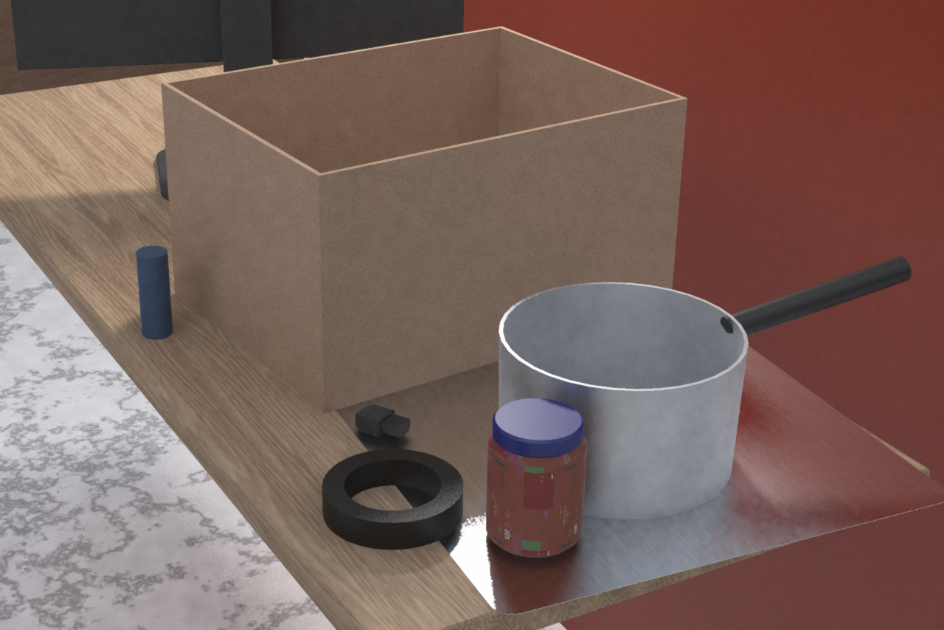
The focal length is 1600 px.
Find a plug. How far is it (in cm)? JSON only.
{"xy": [381, 421], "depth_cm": 135.4}
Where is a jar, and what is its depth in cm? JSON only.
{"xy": [535, 477], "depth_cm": 116.2}
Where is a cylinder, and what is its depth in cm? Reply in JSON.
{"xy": [154, 292], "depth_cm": 149.9}
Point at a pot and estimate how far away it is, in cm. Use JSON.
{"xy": [652, 349], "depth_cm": 139.3}
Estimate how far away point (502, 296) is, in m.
1.466
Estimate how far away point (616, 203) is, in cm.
150.7
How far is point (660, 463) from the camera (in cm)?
123.0
